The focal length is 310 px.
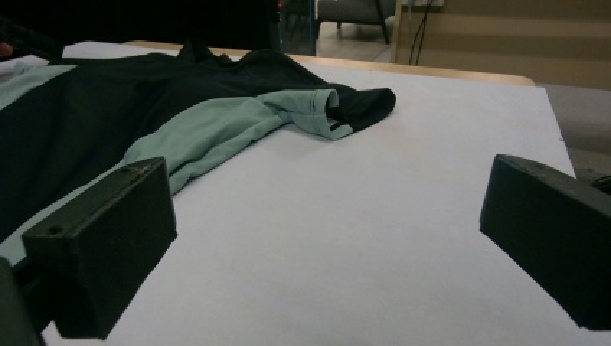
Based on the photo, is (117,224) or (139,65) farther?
(139,65)

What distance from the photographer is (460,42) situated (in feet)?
4.38

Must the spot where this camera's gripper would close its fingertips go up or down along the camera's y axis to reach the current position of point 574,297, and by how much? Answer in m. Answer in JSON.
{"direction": "down", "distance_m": 0.020}

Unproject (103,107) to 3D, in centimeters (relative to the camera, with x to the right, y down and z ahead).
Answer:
(-20.2, -6.5, 31.2)

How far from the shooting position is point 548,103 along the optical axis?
318 mm

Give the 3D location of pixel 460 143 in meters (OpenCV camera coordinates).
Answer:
(0.129, -0.024, 0.260)

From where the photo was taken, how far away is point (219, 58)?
0.47 meters

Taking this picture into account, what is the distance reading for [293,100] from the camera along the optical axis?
0.916ft

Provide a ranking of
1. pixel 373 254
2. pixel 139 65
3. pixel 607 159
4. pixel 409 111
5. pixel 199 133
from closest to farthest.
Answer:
pixel 373 254
pixel 199 133
pixel 409 111
pixel 139 65
pixel 607 159

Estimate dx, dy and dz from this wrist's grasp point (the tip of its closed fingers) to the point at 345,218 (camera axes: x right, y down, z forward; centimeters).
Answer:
(1.6, 2.2, 8.4)

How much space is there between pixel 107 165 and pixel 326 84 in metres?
0.24

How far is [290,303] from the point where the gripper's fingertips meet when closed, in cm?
7.0

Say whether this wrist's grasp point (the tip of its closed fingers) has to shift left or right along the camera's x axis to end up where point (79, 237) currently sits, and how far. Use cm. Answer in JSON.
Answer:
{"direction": "left", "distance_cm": 4.8}

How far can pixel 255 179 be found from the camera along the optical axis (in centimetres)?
23.4

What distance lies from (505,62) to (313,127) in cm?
137.7

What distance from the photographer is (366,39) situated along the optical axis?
10.750 ft

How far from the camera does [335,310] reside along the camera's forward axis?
0.479 ft

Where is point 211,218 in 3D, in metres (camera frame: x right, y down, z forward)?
(-0.061, 0.030, 0.203)

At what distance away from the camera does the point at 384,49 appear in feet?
9.66

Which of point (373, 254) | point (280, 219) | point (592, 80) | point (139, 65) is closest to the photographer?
point (373, 254)

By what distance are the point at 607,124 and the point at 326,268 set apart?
211.9 cm

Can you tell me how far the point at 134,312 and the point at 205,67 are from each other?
348mm

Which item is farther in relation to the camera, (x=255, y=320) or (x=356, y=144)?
(x=356, y=144)

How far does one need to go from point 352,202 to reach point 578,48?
1455 mm

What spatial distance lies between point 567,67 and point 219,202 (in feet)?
5.00

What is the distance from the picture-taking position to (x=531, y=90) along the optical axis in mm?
342

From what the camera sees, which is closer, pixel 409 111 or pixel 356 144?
pixel 356 144
